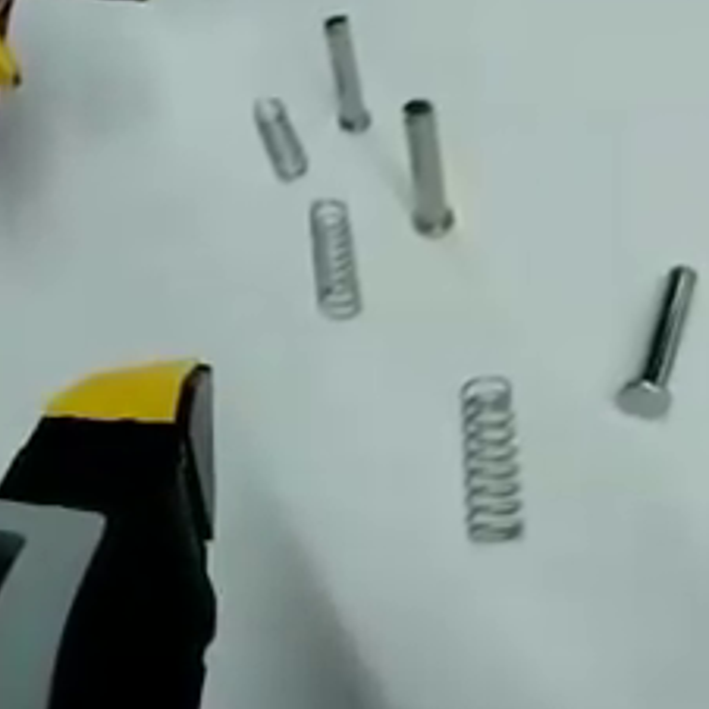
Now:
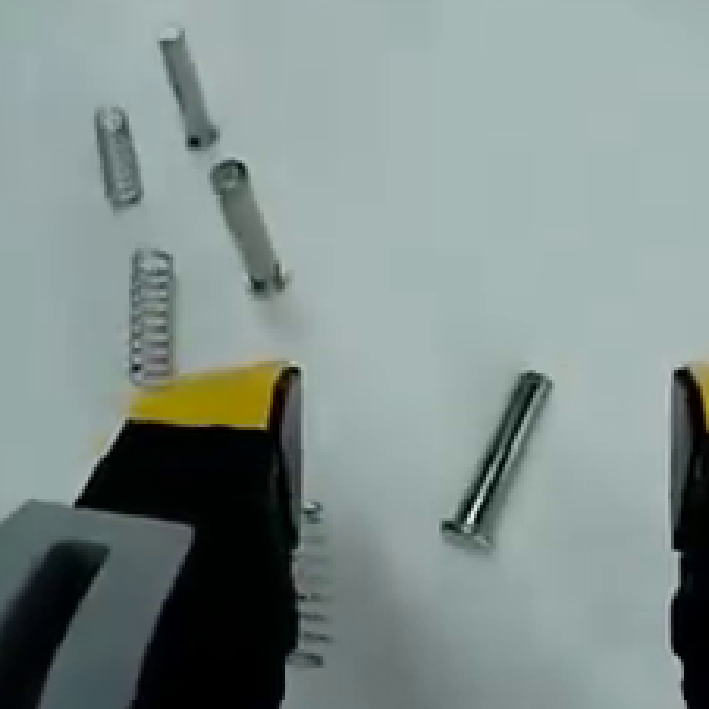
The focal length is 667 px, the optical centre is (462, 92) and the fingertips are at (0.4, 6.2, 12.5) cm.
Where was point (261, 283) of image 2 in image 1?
[429, 225]
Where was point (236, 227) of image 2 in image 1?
[419, 166]
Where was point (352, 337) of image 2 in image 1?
[514, 260]
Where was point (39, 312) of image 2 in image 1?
[217, 261]
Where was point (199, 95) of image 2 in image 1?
[356, 79]
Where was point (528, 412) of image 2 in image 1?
[677, 298]
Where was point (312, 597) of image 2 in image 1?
[505, 470]
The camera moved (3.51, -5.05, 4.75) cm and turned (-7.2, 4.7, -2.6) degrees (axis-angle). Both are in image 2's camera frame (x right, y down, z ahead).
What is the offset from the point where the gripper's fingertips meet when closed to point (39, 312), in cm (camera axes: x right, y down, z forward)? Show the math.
Same point in image 1: (217, 261)
Lens distortion: too large to triangulate
Depth: about 20.8 cm
Right of the camera: about -16.2 cm
Down from the camera: about 8.4 cm
From the fingertips = (right, down, depth) - fingertips = (-16.2, 8.4, 20.8) - (0.4, 6.2, 12.5) = (-16.6, 2.2, 8.3) cm
Between the fingers? no
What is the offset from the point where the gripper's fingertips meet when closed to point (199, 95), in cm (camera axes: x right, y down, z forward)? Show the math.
Same point in image 1: (356, 79)
Lens distortion: large, but it has little effect on this depth
Corrected for the turn = (356, 79) rotated by (7.2, -4.7, 2.6) degrees = (300, -13)
Shift in y = -13 - 95 = -108 px
Pixels from centre = -13 - 92 = -105 px
Depth = (focal length * move down - pixels from centre * move ahead) / shift = (667 * (-5.05) - (-105) * 4.75) / (-108) = (-3368.35 - (-498.75)) / (-108) = -2869.6 / (-108) = 26.6 cm
Right of the camera: about -11.1 cm
Down from the camera: about 0.2 cm
From the fingertips = (right, down, depth) - fingertips = (-11.1, 0.2, 26.6) - (0.4, 6.2, 12.5) = (-11.5, -6.0, 14.1) cm
Between the fingers? no
